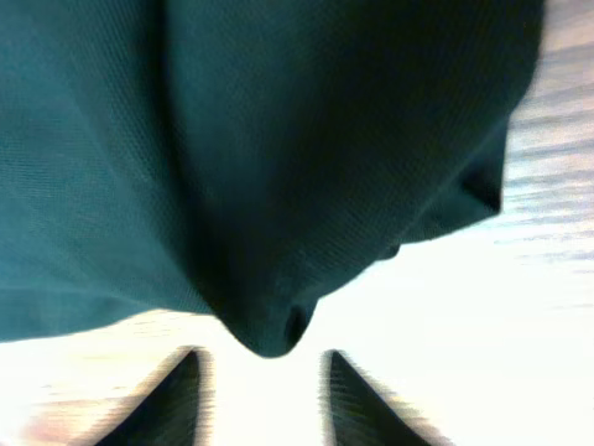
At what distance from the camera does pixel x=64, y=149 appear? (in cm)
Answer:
12.7
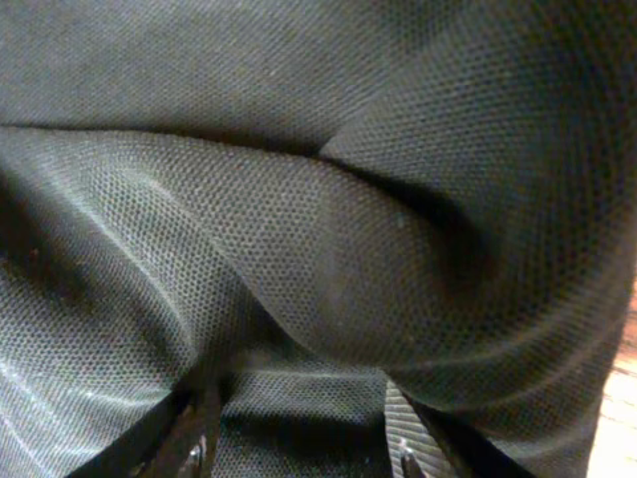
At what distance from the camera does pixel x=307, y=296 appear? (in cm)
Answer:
7.9
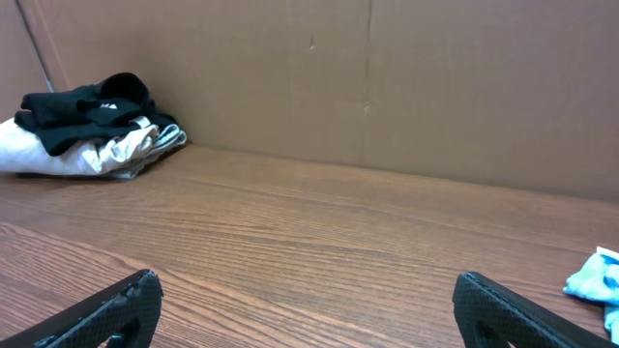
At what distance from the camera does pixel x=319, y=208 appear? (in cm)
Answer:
50.1
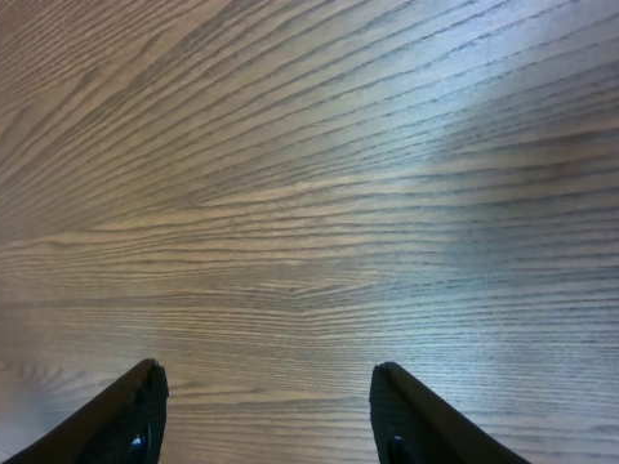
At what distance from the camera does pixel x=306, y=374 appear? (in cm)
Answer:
32.4
